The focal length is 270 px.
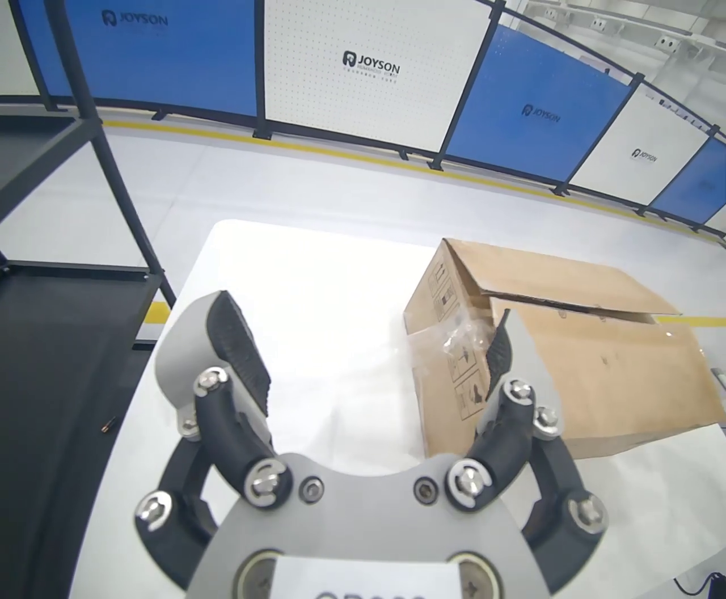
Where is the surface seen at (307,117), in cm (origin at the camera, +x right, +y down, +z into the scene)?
(-47.6, -145.1, 209.2)

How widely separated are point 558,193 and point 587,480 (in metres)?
3.331

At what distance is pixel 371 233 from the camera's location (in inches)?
65.42

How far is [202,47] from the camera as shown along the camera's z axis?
1.643 meters

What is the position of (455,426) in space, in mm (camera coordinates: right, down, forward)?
(88, 126, 270)

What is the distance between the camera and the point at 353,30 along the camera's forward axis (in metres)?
1.705

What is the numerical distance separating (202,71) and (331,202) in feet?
4.269

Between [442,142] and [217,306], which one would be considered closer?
[217,306]

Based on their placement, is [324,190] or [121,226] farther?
[324,190]

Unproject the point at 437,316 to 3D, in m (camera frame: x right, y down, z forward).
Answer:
(0.086, 0.019, 0.335)

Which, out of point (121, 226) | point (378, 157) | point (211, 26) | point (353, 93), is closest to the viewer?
point (121, 226)

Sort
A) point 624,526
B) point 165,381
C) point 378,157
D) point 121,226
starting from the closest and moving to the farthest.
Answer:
point 165,381
point 624,526
point 121,226
point 378,157

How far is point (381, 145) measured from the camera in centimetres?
233.8

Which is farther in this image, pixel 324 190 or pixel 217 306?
pixel 324 190

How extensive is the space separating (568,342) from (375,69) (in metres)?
2.374

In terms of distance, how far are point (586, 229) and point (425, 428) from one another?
2992 mm

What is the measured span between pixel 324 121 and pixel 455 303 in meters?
2.378

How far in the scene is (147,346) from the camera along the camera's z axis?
0.865m

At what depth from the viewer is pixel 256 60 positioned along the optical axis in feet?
5.756

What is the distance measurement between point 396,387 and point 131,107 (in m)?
2.804

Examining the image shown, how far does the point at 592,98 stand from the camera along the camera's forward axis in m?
2.204

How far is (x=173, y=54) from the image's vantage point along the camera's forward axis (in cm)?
164.5

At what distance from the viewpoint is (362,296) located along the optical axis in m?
0.470
